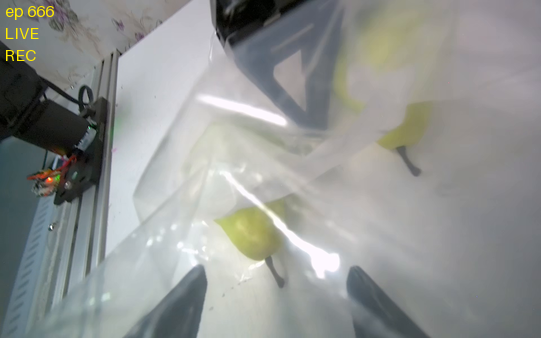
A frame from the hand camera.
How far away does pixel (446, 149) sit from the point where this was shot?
4.9in.

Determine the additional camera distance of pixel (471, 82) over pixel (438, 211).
1.0in.

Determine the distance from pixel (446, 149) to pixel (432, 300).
3.4in.

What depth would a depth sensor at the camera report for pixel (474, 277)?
3.8in.

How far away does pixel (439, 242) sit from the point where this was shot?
4.2in.

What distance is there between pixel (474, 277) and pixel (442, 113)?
3.9in.

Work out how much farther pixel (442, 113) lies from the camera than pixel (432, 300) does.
1.5in.

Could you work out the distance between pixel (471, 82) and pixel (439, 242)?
4.5in.

